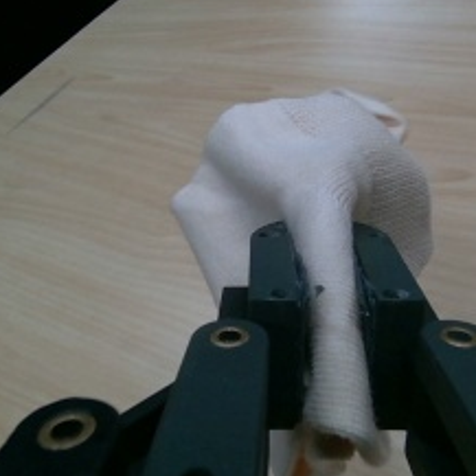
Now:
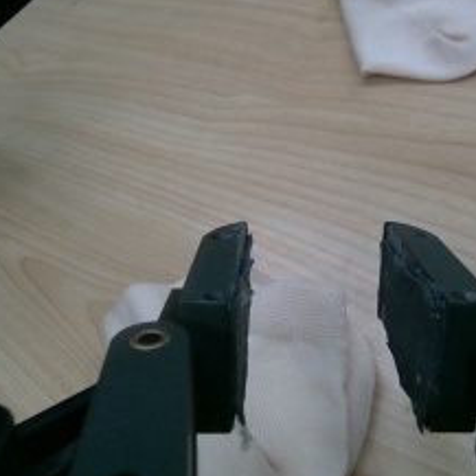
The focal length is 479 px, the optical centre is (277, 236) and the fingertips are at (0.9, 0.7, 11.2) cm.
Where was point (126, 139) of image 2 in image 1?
[68, 271]
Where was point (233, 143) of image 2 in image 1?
[163, 282]
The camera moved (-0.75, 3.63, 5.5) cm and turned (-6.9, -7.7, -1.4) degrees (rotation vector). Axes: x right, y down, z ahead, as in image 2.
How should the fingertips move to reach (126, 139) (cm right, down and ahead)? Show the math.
Same point in image 1: (68, 271)
Lens distortion: small
With the camera's turn undone = (68, 271) rotated by (6.9, 7.7, 1.4) degrees = (141, 209)
Disparity in y = 209 − 139 = 70 px
Pixels from centre = 209 − 236 = -27 px
Depth = (focal length × move down − pixels from centre × move ahead) ÷ disparity = (479 × 3.63 − (-27) × 5.5) ÷ 70 = (1738.77 − (-148.5)) ÷ 70 = 1887.27 ÷ 70 = 27.0 cm
Right of the camera = (x − centre x) × depth ÷ focal length = (126 − 277) × 27.0 ÷ 479 = -8.5 cm
Down from the camera = (y − centre y) × depth ÷ focal length = (139 − 236) × 27.0 ÷ 479 = -5.5 cm
Offset = (right, down, depth) − fingertips = (-8.5, -5.5, 27.0) − (0.9, 0.7, 11.2) = (-9.4, -6.2, 15.8) cm
Between the fingers? no
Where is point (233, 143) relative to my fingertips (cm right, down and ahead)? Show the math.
Same point in image 1: (163, 282)
Lens distortion: small
With the camera's turn undone = (163, 282) rotated by (6.9, 7.7, 1.4) degrees = (229, 222)
Disparity in y = 222 − 143 = 79 px
Pixels from centre = 222 − 236 = -14 px
Depth = (focal length × move down − pixels from centre × move ahead) ÷ disparity = (479 × 3.63 − (-14) × 5.5) ÷ 79 = (1738.77 − (-77)) ÷ 79 = 1815.77 ÷ 79 = 23.0 cm
Right of the camera = (x − centre x) × depth ÷ focal length = (233 − 277) × 23.0 ÷ 479 = -2.1 cm
Down from the camera = (y − centre y) × depth ÷ focal length = (143 − 236) × 23.0 ÷ 479 = -4.5 cm
Offset = (right, down, depth) − fingertips = (-2.1, -4.5, 23.0) − (0.9, 0.7, 11.2) = (-3.0, -5.2, 11.8) cm
Between the fingers? no
